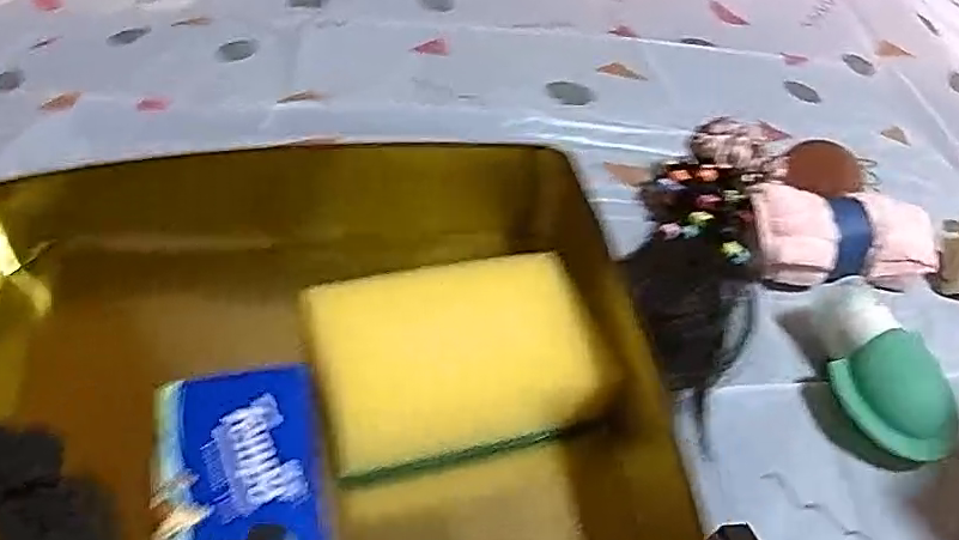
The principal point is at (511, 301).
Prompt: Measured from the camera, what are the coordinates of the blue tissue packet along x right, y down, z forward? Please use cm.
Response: (-7.7, 4.1, 21.3)

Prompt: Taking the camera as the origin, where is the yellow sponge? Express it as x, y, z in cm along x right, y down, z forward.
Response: (-1.4, 0.9, 25.2)

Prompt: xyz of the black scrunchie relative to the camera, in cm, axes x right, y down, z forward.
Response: (-15.3, 5.9, 20.4)

